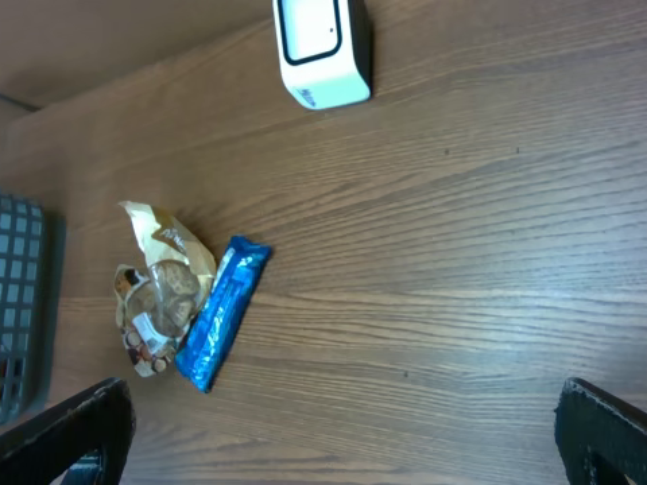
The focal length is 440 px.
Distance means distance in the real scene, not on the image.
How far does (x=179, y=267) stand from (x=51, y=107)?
1.847ft

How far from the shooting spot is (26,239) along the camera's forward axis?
2.309ft

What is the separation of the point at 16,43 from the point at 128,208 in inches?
16.58

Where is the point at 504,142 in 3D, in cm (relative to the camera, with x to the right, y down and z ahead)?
(17.0, -9.4, 40.0)

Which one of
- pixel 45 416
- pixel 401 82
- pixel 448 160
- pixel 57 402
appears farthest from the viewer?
pixel 57 402

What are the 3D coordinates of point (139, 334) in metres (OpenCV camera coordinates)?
(-0.228, 0.115, 0.555)

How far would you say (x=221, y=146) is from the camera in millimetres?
602

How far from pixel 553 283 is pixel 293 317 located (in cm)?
26.9

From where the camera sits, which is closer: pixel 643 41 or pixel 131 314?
pixel 643 41

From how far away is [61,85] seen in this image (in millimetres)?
858

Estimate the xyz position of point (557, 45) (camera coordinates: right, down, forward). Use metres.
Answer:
(0.215, -0.181, 0.389)

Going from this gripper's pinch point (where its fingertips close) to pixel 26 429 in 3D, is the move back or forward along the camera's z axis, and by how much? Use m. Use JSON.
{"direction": "back", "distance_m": 0.023}

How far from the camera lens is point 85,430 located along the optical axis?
81 mm

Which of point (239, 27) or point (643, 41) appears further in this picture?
point (239, 27)

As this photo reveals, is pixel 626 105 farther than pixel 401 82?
No

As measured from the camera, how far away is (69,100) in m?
0.85

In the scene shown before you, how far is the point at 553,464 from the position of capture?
1.111 ft

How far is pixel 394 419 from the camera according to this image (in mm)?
413

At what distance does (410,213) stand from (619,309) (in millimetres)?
198

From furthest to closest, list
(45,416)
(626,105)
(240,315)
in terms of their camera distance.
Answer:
(240,315)
(626,105)
(45,416)

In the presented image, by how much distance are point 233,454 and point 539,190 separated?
43.3 centimetres

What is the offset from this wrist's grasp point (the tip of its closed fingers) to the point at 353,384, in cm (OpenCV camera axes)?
(2.7, 10.9, 34.6)

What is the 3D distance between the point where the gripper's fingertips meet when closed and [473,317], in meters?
0.33

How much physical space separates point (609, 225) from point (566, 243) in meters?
0.04

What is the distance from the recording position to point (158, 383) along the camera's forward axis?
591 mm

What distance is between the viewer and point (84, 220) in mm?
750

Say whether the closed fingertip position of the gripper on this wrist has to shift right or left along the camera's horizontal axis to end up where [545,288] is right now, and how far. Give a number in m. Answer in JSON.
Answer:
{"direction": "right", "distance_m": 0.185}
